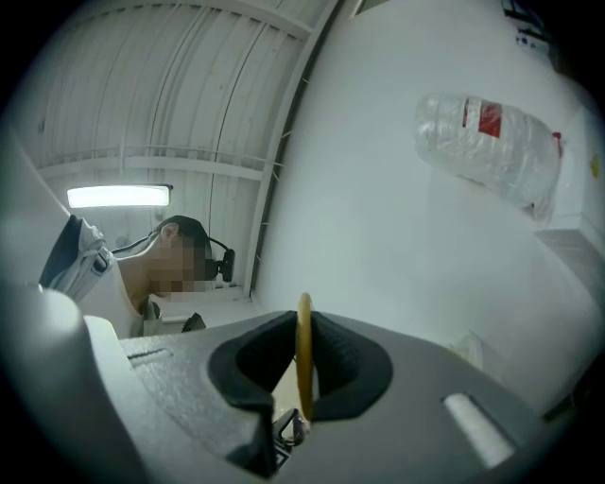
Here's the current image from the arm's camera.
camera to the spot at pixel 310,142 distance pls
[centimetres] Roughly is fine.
106 cm from the camera.
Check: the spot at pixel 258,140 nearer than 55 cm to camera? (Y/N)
N.
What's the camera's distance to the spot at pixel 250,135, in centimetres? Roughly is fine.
Depth: 122 cm.
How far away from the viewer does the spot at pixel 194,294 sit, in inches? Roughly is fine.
Depth: 70 in.
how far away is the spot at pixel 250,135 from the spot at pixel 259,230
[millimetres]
My estimate is 1084 mm.
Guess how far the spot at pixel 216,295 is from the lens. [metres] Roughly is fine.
I'd say 1.97 m.
